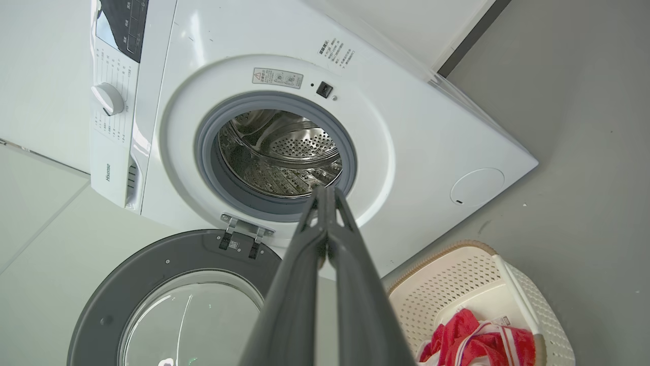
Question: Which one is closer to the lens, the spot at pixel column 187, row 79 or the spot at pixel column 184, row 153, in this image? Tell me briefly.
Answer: Looks like the spot at pixel column 187, row 79.

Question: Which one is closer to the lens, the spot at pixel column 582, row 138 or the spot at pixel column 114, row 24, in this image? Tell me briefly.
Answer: Looks like the spot at pixel column 114, row 24.

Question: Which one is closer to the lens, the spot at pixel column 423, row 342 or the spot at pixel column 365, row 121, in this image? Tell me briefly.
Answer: Looks like the spot at pixel column 365, row 121.

